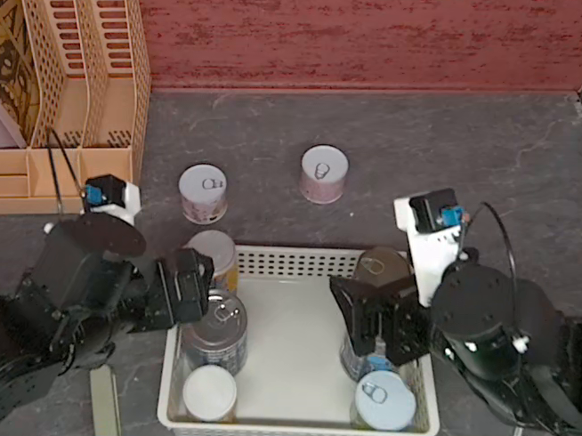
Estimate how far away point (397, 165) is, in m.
1.129
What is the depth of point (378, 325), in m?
0.552
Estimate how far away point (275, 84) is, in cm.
126.6
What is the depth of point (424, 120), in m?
1.195
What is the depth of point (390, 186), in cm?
110.6
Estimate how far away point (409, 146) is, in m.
1.155
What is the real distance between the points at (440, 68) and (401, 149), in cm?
19.6
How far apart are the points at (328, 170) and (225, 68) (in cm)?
32.0
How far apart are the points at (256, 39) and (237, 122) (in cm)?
15.5
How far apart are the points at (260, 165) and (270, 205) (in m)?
0.086
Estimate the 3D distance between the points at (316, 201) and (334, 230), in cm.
5.7
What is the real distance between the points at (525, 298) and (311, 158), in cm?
65.3
